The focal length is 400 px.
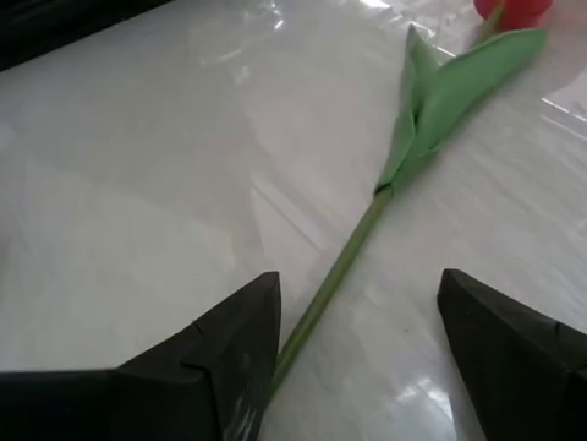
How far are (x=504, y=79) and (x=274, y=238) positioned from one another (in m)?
0.117

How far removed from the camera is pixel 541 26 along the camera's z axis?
0.177m

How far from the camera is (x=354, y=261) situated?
119 millimetres

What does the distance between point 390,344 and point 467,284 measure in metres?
0.027

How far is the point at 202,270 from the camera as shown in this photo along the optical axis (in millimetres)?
125

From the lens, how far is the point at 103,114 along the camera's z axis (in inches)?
7.02

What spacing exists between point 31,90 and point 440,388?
21.7cm

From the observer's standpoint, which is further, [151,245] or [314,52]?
[314,52]

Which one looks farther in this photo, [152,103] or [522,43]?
[152,103]

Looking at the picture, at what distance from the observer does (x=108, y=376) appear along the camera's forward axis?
1.45 inches

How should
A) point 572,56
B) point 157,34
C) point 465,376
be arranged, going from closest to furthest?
point 465,376, point 572,56, point 157,34

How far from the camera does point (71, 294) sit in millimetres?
127

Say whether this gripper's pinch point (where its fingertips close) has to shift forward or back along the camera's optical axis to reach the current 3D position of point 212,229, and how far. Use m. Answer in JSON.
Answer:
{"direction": "forward", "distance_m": 0.026}

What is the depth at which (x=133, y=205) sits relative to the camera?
145 mm

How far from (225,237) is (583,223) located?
0.114 metres

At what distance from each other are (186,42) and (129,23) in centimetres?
4.3

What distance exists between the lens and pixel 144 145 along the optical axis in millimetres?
163

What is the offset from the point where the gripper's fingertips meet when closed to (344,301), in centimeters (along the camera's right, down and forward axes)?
(-0.5, 0.4, 0.4)

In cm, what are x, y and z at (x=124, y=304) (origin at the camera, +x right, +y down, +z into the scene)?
(-5.0, 2.5, 12.2)

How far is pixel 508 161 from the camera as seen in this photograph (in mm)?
133

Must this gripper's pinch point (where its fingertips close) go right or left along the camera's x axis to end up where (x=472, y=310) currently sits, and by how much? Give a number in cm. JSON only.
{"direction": "right", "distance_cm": 2.0}

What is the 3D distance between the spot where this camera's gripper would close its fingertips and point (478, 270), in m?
0.035

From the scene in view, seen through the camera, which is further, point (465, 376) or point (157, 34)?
point (157, 34)

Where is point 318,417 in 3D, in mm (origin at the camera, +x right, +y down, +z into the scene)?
(6, 48, 96)

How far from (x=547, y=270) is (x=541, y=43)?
0.106 meters

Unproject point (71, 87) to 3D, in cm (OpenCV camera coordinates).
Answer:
(-10.4, -6.3, 19.4)

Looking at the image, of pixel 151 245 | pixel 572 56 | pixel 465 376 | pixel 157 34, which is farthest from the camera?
pixel 157 34
